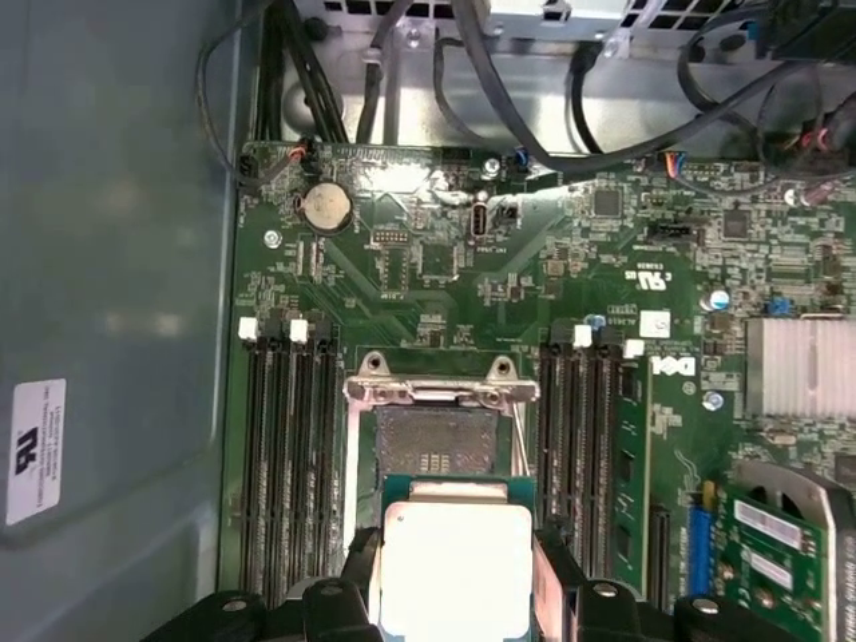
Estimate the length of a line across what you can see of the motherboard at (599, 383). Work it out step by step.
True size: about 26.3 cm
Edges: (227, 371), (846, 391)
Apparent size = sqrt((846 - 227)^2 + (391 - 371)^2) = 619 px
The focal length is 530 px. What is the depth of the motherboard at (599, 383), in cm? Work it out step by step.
Distance from the camera = focal length * true size / apparent size = 530 * 26.3 / 619 = 22.5 cm
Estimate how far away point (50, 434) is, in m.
0.12
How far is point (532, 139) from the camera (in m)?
0.20
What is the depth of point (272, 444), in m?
0.23
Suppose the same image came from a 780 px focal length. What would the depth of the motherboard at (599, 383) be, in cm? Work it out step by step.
Distance from the camera = focal length * true size / apparent size = 780 * 26.3 / 619 = 33.1 cm
